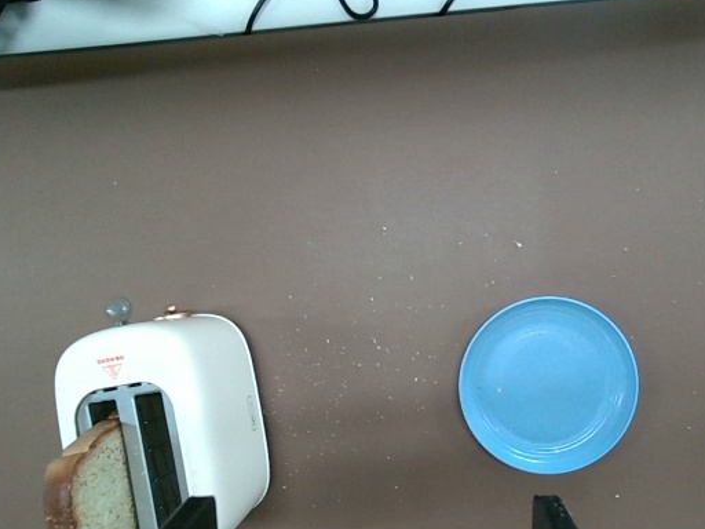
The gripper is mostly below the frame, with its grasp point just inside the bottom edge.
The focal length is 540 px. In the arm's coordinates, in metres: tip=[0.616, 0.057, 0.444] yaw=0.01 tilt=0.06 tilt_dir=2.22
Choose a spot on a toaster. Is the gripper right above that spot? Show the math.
Toaster: pixel (175, 374)
Where the gripper would land: (417, 343)
Gap right in the picture ~ -0.205 m
Gap up in the picture ~ -0.004 m
Picture right, in the arm's axes = (cos(yaw), sin(yaw)) = (cos(0.01), sin(0.01)) = (1.000, 0.010)
Picture up, in the arm's axes = (-sin(yaw), cos(yaw)) = (-0.010, 1.000)
Move = gap right * picture right + gap up * picture up = -0.205 * (1.000, 0.010) + (-0.004) * (-0.010, 1.000) = (-0.205, -0.006) m
Target = tip + move = (0.616, 0.057) + (-0.205, -0.006) = (0.411, 0.051) m
Distance to move = sqrt((-0.205)**2 + (-0.006)**2) = 0.205 m
Lined up (within 0.02 m)? 0.205 >= 0.02, so no
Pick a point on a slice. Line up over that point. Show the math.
Slice: pixel (90, 499)
Where the gripper would land: (417, 343)
Gap right in the picture ~ -0.251 m
Gap up in the picture ~ -0.092 m
Picture right, in the arm's axes = (cos(yaw), sin(yaw)) = (cos(0.01), sin(0.01)) = (1.000, 0.010)
Picture up, in the arm's axes = (-sin(yaw), cos(yaw)) = (-0.010, 1.000)
Move = gap right * picture right + gap up * picture up = -0.251 * (1.000, 0.010) + (-0.092) * (-0.010, 1.000) = (-0.250, -0.095) m
Target = tip + move = (0.616, 0.057) + (-0.250, -0.095) = (0.366, -0.038) m
Distance to move = sqrt((-0.250)**2 + (-0.095)**2) = 0.267 m
Lined up already (within 0.02 m)? 0.267 >= 0.02, so no
